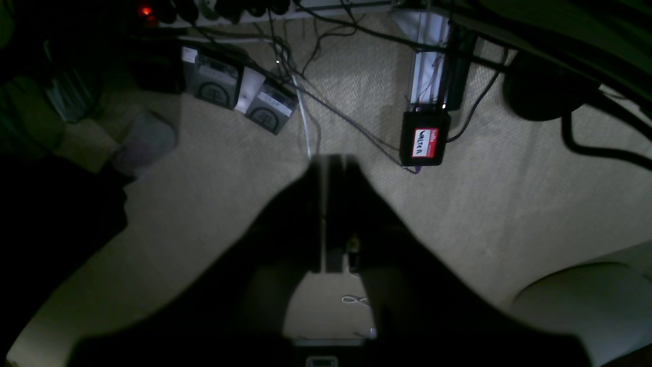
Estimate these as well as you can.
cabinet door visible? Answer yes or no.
No
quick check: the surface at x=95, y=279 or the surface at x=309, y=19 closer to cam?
surface at x=309, y=19
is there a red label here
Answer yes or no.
Yes
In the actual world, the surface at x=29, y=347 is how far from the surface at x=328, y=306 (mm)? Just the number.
1576
